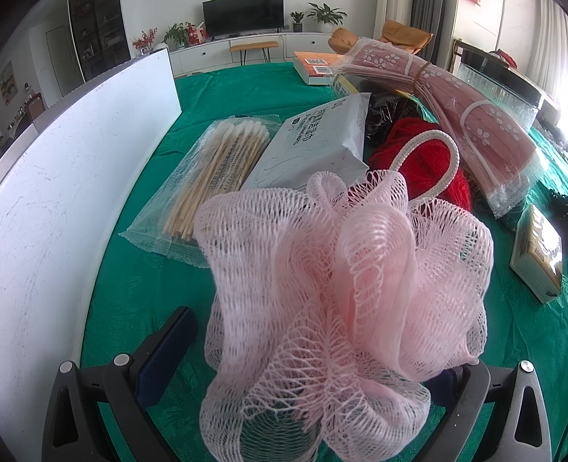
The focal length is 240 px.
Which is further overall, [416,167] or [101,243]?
[101,243]

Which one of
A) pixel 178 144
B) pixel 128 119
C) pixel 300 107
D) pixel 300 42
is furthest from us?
pixel 300 42

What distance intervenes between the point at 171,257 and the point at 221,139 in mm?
104

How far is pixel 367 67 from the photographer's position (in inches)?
6.35

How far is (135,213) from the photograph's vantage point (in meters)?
0.161

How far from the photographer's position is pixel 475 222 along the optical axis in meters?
0.059

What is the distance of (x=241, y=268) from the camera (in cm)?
6.8

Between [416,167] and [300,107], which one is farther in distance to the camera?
[300,107]

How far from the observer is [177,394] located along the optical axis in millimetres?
85

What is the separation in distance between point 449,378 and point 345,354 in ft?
0.131

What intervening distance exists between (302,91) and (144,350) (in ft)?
1.081

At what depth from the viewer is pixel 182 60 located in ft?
6.393

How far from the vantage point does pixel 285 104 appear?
0.845 ft

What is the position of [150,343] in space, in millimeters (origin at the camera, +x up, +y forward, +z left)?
(-42, 72, 52)

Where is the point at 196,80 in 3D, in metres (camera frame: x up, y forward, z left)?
(0.294, 0.370, 0.173)

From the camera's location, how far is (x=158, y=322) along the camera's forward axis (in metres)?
0.109

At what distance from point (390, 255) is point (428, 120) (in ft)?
0.569

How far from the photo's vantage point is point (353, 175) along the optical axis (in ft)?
0.326

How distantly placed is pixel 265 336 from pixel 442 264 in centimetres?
5.9

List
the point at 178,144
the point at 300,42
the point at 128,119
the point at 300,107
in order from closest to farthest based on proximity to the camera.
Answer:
the point at 128,119 < the point at 178,144 < the point at 300,107 < the point at 300,42

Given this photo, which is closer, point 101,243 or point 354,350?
point 354,350

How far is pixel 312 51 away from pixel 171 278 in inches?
109.32

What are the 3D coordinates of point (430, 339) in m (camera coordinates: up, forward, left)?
(-0.032, 0.054, -0.043)
